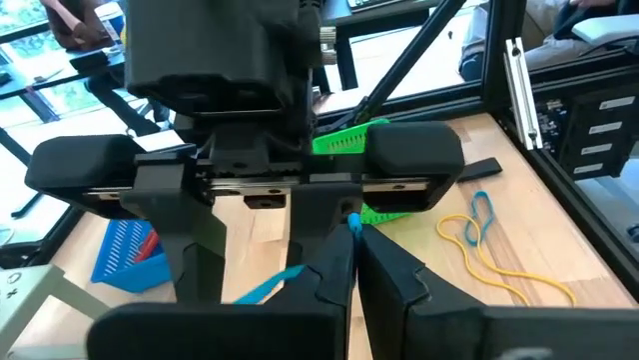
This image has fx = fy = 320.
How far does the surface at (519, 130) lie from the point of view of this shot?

44.7 centimeters, roughly.

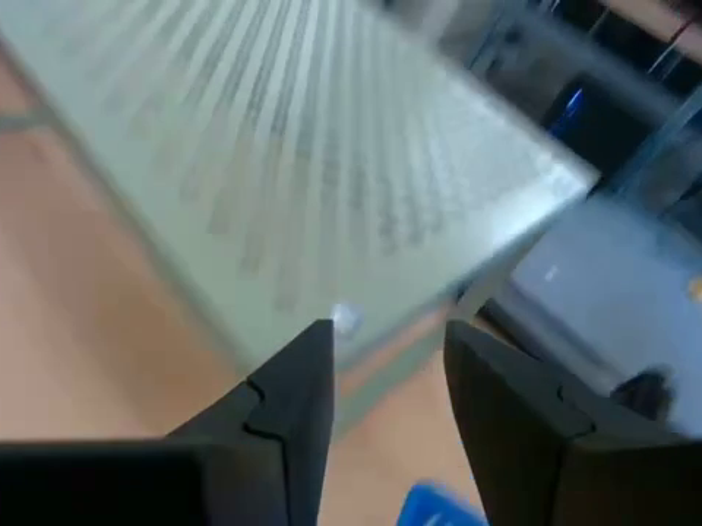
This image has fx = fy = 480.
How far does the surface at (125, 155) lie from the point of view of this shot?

14.5 centimeters, roughly.

